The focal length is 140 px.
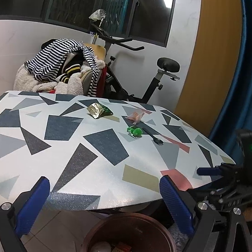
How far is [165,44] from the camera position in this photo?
1.281 meters

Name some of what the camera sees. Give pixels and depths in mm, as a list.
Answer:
- exercise bike (151, 88): 1201 mm
- green wad (134, 131): 435 mm
- table (81, 163): 274 mm
- orange wrapper (135, 116): 540 mm
- black fork (153, 137): 465 mm
- gold-green wrapper (97, 110): 492 mm

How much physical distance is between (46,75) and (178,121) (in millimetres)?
885

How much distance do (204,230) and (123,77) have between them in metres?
1.602

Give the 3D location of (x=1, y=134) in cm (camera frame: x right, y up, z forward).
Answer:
(-31.8, -1.4, 25.9)

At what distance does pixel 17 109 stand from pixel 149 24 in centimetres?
160.2

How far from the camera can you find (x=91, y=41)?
1.507 m

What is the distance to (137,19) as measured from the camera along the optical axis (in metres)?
1.352

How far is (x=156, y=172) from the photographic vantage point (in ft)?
1.038

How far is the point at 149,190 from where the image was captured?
263 millimetres

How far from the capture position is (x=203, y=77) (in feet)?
2.441

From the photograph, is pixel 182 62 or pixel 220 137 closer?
pixel 220 137

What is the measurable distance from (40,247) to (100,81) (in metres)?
1.160

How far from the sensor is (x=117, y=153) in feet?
1.126

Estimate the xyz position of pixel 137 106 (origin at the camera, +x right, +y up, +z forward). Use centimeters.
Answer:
(6.4, 10.3, 75.0)

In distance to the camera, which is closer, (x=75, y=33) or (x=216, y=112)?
(x=216, y=112)

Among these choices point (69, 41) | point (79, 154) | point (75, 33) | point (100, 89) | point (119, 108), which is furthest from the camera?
point (75, 33)

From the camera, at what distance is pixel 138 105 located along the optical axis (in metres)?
0.774
